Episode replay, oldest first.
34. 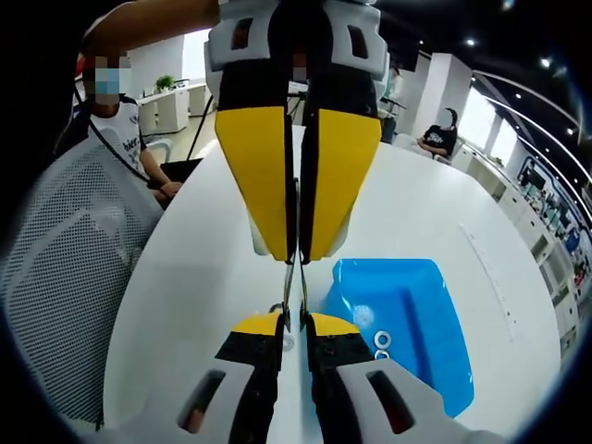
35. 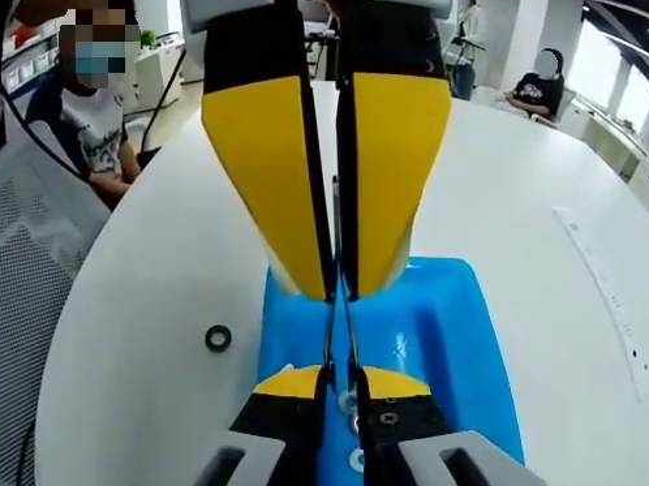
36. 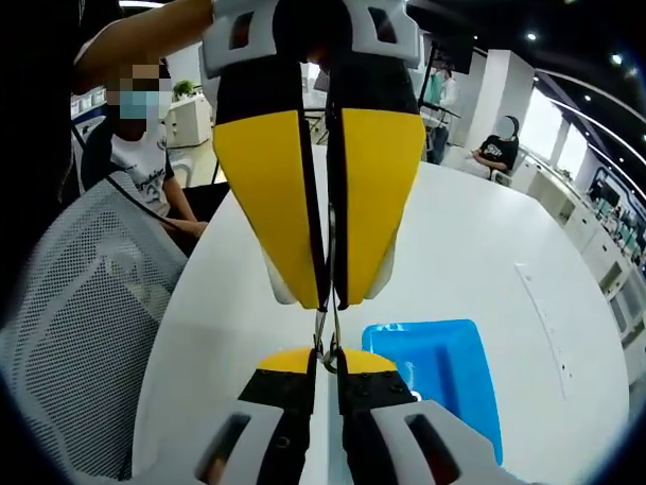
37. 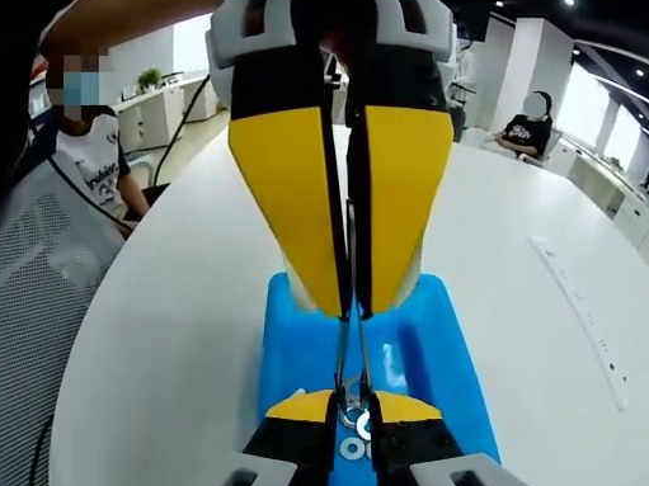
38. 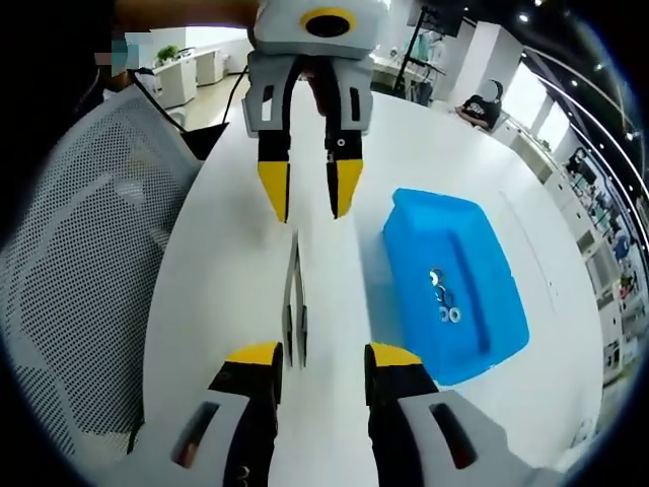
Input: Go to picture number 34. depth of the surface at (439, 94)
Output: 233.8 centimetres
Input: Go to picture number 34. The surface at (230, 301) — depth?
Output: 17.1 centimetres
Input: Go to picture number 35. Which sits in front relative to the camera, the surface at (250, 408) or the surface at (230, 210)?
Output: The surface at (250, 408)
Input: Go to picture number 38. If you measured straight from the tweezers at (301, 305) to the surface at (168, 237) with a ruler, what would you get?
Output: 18.1 centimetres
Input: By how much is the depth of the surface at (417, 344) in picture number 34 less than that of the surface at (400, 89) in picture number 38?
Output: 154.4 centimetres
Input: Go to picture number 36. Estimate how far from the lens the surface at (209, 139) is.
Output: 287.8 centimetres
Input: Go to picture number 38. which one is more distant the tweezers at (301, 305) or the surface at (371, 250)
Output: The surface at (371, 250)
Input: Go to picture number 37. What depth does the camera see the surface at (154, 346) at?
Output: 17.9 centimetres
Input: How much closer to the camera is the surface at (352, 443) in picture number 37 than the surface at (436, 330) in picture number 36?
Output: 5.1 centimetres
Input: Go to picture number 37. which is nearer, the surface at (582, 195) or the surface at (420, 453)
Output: The surface at (420, 453)
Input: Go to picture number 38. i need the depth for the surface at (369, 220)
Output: 22.9 centimetres
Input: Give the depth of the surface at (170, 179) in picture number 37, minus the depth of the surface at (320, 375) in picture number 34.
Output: 195.2 centimetres
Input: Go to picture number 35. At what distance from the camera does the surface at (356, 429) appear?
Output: 13.1 centimetres
